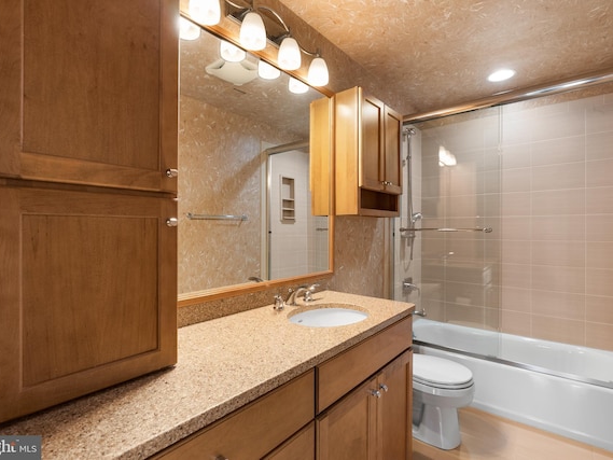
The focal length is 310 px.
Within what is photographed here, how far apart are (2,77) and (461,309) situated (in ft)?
10.1

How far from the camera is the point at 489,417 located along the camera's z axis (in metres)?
2.11

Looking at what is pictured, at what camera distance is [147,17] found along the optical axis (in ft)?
2.54

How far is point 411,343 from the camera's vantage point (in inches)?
59.6

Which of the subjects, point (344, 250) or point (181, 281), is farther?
point (344, 250)

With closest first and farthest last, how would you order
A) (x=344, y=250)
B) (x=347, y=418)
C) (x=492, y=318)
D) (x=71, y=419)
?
(x=71, y=419) < (x=347, y=418) < (x=344, y=250) < (x=492, y=318)

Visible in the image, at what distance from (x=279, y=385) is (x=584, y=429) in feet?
7.15

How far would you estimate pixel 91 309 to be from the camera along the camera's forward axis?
2.24ft

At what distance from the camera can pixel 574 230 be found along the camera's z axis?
2.46 metres

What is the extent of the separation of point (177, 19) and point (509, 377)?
2672 millimetres

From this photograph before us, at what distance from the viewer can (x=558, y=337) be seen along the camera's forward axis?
8.25 ft

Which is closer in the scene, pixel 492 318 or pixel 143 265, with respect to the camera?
pixel 143 265

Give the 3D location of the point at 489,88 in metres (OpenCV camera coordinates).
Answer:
(1.50, -1.16, 2.52)

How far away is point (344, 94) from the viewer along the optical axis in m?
1.79

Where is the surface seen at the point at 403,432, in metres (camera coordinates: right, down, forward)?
(0.46, 0.96, 1.46)

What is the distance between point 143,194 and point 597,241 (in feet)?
10.2

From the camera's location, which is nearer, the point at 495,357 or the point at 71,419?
the point at 71,419

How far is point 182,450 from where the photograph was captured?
0.62 m

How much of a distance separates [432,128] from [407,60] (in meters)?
0.83

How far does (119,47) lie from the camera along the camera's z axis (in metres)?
0.73

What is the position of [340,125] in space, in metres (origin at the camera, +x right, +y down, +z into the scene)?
(0.20, -0.60, 1.79)

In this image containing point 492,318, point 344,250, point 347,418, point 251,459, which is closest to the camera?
point 251,459

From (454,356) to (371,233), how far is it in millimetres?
1131
